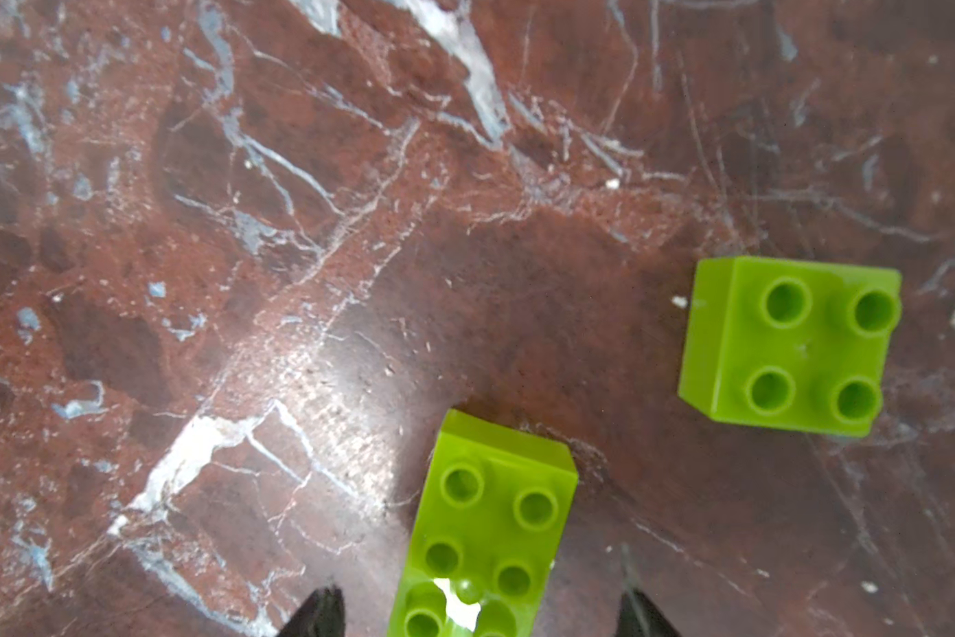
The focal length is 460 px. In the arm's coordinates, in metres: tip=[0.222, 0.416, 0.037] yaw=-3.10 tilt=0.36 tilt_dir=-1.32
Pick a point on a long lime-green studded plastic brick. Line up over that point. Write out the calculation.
Long lime-green studded plastic brick: pixel (474, 587)
Spot straight below the gripper: (481, 579)
Offset right in the picture ≈ -0.002 m
Offset up in the picture ≈ -0.002 m
Picture right, in the arm's axes = (cos(yaw), sin(yaw)) = (cos(-3.10), sin(-3.10)) = (-0.999, -0.042)
Picture up, in the arm's axes = (-sin(yaw), cos(yaw)) = (0.042, -0.999)
Move = offset right × picture right + offset up × picture up = -0.002 × (-0.999, -0.042) + (-0.002) × (0.042, -0.999) = (0.002, 0.002) m
Target = tip + move = (0.222, 0.416) + (0.002, 0.002) = (0.224, 0.418) m
Length of the move = √(0.002² + 0.002²) = 0.003 m
Lined up before moving (within 0.02 m)? 0.003 < 0.02, so yes
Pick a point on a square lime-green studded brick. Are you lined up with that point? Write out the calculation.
Square lime-green studded brick: pixel (785, 346)
Spot straight below the gripper: (481, 579)
Offset right in the picture ≈ 0.061 m
Offset up in the picture ≈ 0.050 m
Picture right, in the arm's axes = (cos(yaw), sin(yaw)) = (cos(-3.10), sin(-3.10)) = (-0.999, -0.042)
Picture up, in the arm's axes = (-sin(yaw), cos(yaw)) = (0.042, -0.999)
Move = offset right × picture right + offset up × picture up = 0.061 × (-0.999, -0.042) + 0.050 × (0.042, -0.999) = (-0.059, -0.053) m
Target = tip + move = (0.222, 0.416) + (-0.059, -0.053) = (0.163, 0.363) m
Length of the move = √((-0.059)² + (-0.053)²) = 0.079 m
Lined up (within 0.02 m)? 0.079 ≥ 0.02, so no
